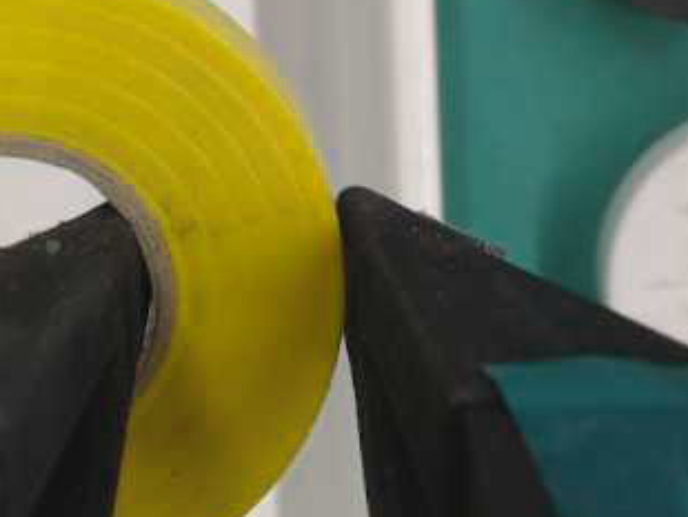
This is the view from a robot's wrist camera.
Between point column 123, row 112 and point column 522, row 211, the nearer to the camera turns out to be point column 123, row 112.
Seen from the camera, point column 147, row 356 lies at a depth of 15.1cm.
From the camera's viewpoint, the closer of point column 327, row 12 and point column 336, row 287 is point column 336, row 287.
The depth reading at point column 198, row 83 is 14.0cm.
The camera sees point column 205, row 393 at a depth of 15.3cm.
